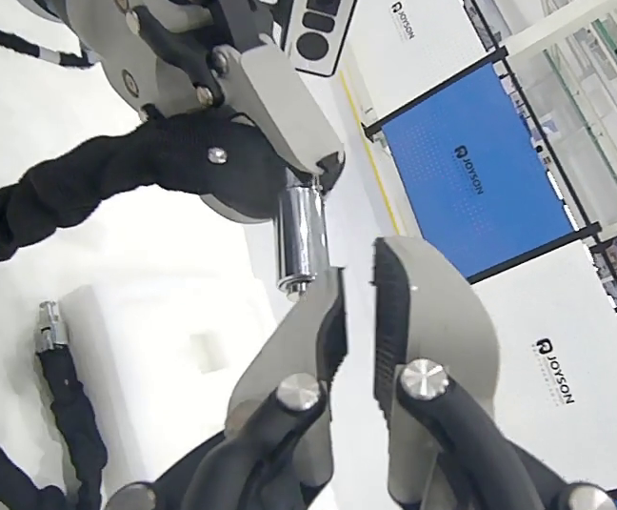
Using depth, how far is the point at (375, 41) from the silver cylinder located at (298, 234), in cm? Use a full sentence. -> The silver cylinder located at (298, 234) lies at a distance from the point at (375, 41) of about 398.6 centimeters.
I want to know how far the silver cylinder located at (298, 234) is from the camera. I need it in cm. Use a full sentence. -> The silver cylinder located at (298, 234) appears at a camera distance of 16.0 centimeters.
distance from the point at (236, 274) to the point at (258, 149), in cm? Use a full sentence. -> The real-world distance between the point at (236, 274) and the point at (258, 149) is approximately 39.7 centimeters.
In terms of distance to the camera, which is greater: the point at (375, 41) or the point at (515, 287)? Use a full sentence. -> In terms of distance to the camera, between the point at (375, 41) and the point at (515, 287) the larger belongs to the point at (375, 41).
Which is further into the scene, the point at (555, 331) or the point at (236, 274)? Use a full sentence. -> For the point at (555, 331) versus the point at (236, 274), the deeper object is the point at (555, 331).
How far is the point at (296, 254) from where the picture was taken, in cm? Use a full sentence. -> Relative to the camera, the point at (296, 254) sits at a depth of 15.7 centimeters.
how far away is the point at (69, 172) from the camera in this shot
I need it in cm. Use a full sentence. -> The point at (69, 172) lies at roughly 17.6 centimeters from the camera.
Estimate the distance from the camera to the point at (258, 149). I need it in cm. Use a full sentence. -> The point at (258, 149) has a depth from the camera of 17.6 centimeters.
